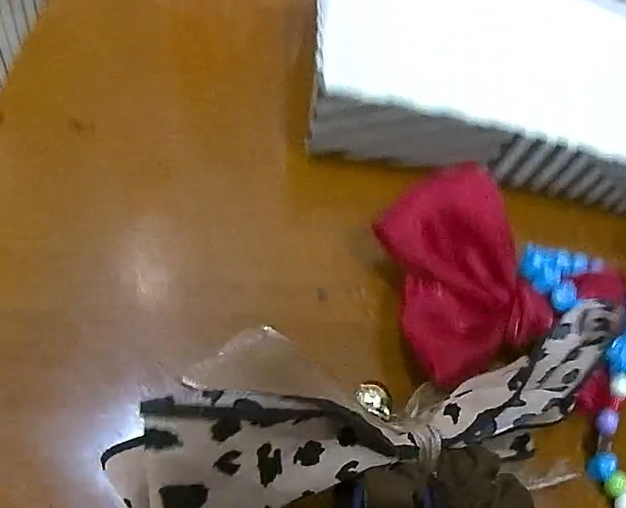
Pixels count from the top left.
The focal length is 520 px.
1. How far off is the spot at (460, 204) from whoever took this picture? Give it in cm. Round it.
Close to 18 centimetres.
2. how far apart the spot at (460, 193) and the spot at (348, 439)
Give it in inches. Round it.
Just about 4 inches.
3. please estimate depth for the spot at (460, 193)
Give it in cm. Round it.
The spot at (460, 193) sits about 18 centimetres away.
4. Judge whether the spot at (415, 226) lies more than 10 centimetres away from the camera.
Yes
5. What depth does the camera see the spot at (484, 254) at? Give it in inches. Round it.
Approximately 7 inches.
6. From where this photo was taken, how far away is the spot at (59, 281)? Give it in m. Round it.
I'd say 0.18 metres.
